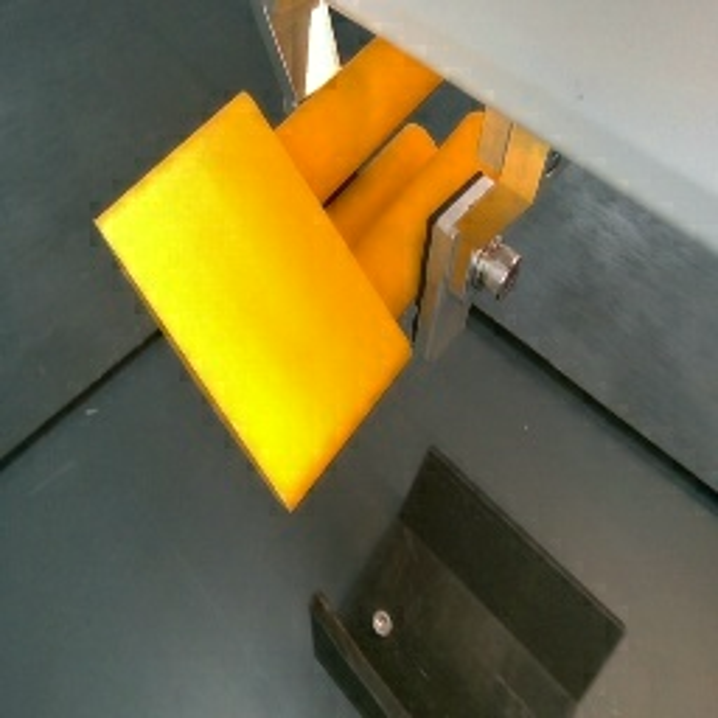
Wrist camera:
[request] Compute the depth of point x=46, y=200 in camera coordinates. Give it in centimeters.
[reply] ~29.0 centimeters
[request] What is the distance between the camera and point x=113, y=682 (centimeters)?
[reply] ~23.1 centimeters
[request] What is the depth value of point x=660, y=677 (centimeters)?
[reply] ~24.2 centimeters
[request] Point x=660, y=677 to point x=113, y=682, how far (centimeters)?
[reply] ~29.8 centimeters
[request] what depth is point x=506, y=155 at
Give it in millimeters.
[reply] ~104 millimeters
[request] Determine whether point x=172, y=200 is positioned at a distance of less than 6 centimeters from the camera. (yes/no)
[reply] No
